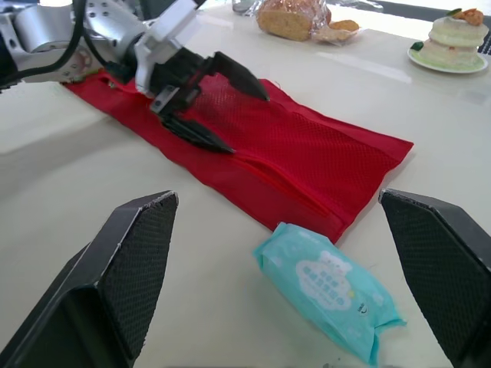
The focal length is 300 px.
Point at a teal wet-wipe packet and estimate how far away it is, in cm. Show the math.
Location: (333, 291)
Edge pixels: (269, 239), (381, 331)
Span in pixels = √((381 - 269)² + (331 - 239)²) = 145 px
Real span ≈ 9.0 cm
Distance = focal length × real span / span in pixels = 300 × 9.0 / 145 = 18.6 cm
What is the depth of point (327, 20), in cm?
56.6
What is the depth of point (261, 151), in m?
0.304
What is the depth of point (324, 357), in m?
0.170
